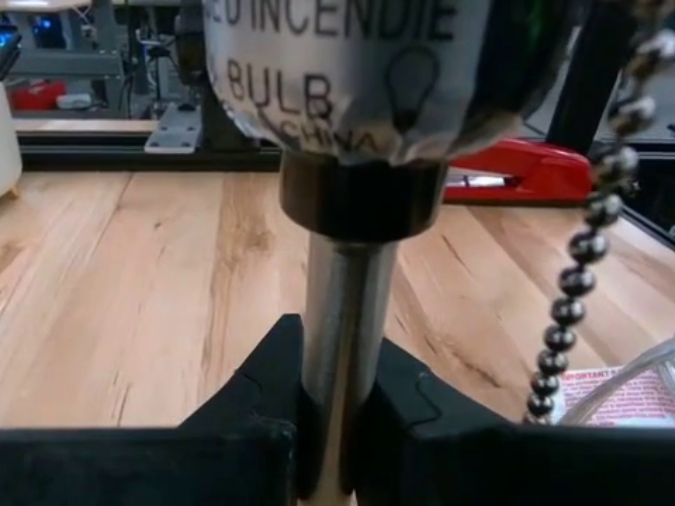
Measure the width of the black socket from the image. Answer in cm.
1.0 cm
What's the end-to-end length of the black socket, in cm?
2.2 cm
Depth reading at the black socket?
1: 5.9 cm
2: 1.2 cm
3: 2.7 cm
1: 5.9 cm
